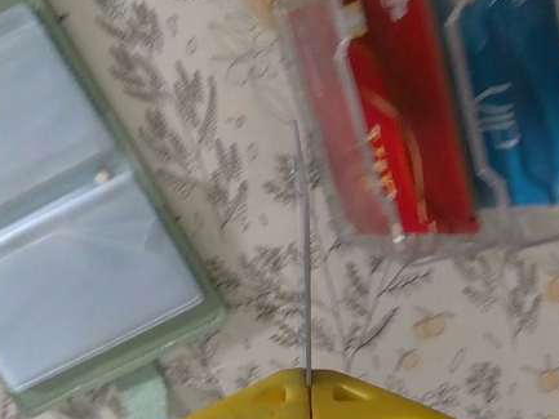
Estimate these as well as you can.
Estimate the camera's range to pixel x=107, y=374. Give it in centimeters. 22.4cm
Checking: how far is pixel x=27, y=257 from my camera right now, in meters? 0.209m
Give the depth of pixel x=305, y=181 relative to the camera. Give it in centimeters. 21.2cm
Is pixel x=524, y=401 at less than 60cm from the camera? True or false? true
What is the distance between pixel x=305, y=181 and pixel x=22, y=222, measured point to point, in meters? 0.115m
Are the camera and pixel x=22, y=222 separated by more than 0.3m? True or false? false
